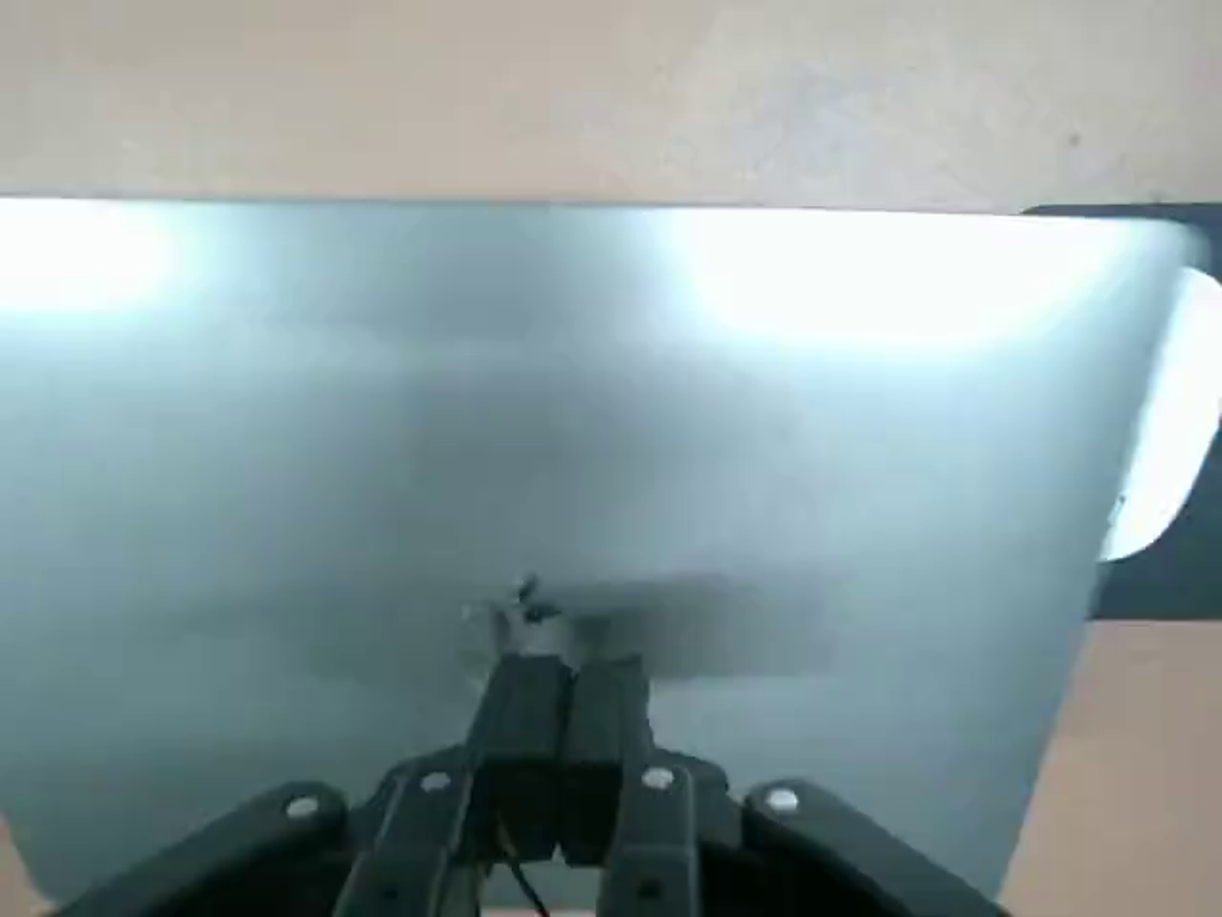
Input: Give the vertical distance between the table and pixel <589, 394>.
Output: 11.4 cm
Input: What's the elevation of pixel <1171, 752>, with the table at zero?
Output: 0.0 cm
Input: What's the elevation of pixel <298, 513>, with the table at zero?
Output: 11.5 cm
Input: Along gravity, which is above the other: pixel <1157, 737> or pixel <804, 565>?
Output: pixel <804, 565>
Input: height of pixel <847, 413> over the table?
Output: 11.1 cm
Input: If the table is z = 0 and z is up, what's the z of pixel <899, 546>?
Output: 10.8 cm
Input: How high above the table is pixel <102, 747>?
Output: 11.3 cm
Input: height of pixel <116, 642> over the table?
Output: 11.5 cm
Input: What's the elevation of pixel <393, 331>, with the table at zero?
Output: 11.7 cm
